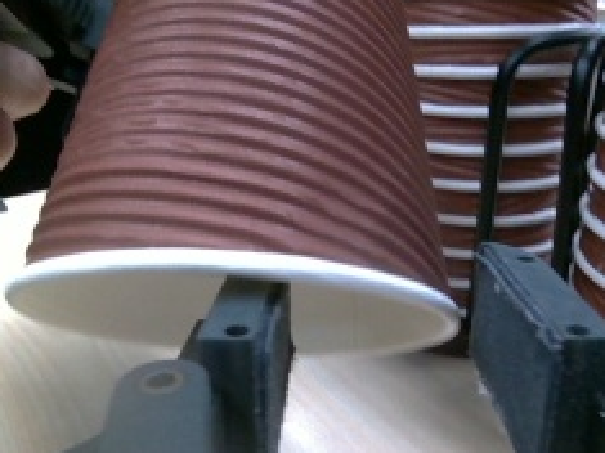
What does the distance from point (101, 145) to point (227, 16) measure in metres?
0.03

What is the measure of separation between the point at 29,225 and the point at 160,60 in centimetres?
33.8

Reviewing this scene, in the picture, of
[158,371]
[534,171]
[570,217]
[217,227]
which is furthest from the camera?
[534,171]

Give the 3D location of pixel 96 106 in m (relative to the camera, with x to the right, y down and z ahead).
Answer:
(-0.040, -0.023, 0.112)

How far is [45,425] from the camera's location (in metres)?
0.21

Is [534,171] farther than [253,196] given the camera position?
Yes

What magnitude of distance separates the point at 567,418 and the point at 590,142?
0.13 meters

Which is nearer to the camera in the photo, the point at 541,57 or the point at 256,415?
the point at 256,415

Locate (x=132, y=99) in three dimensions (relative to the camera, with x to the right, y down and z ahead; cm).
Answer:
(-3.1, -2.3, 10.7)

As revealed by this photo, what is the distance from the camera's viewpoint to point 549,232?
22.2 cm

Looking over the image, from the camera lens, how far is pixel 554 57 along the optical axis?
0.628 ft

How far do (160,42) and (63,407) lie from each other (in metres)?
0.16

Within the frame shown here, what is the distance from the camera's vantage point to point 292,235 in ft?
0.30

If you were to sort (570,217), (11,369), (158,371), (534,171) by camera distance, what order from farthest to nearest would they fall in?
(11,369) → (534,171) → (570,217) → (158,371)

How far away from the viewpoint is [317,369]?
0.761 feet

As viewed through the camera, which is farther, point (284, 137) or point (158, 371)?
point (284, 137)

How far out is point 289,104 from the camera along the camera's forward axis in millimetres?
104

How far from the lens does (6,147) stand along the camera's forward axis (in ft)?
0.56

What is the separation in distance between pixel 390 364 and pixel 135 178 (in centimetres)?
16.3

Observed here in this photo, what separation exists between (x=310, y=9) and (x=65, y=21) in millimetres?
98

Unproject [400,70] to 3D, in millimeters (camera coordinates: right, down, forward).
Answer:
(22, -35, 127)

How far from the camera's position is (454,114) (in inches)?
8.13

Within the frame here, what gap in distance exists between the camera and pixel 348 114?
4.28 inches
